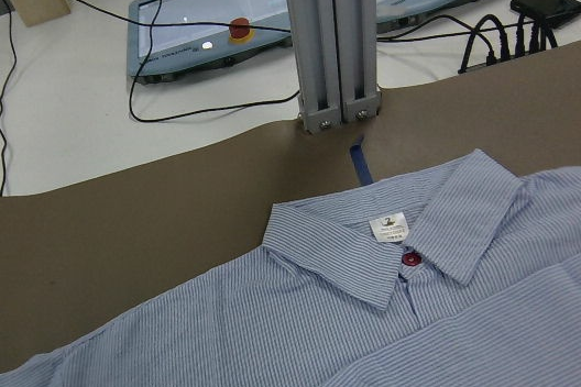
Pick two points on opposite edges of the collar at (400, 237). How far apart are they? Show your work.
Real size: about 15.8 cm
Edge pixels: (298, 265), (510, 208)
Apparent size = sqrt((510 - 298)^2 + (265 - 208)^2) = 220 px
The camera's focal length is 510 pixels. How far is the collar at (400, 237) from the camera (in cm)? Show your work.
Distance from the camera = focal length * real size / apparent size = 510 * 15.8 / 220 = 36.6 cm
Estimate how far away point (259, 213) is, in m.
0.42
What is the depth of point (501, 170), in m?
0.38
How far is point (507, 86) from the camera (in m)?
0.44
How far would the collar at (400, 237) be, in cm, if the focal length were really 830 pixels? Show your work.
Distance from the camera = focal length * real size / apparent size = 830 * 15.8 / 220 = 59.6 cm
